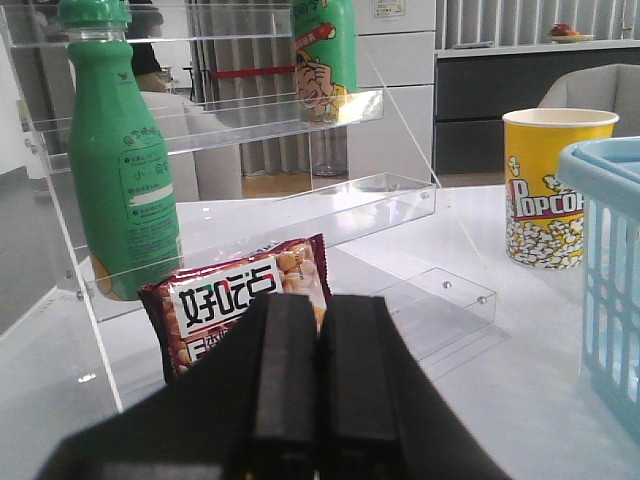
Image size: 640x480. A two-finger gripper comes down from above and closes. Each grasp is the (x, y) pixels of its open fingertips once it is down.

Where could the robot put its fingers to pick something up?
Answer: [[439, 283], [506, 315]]

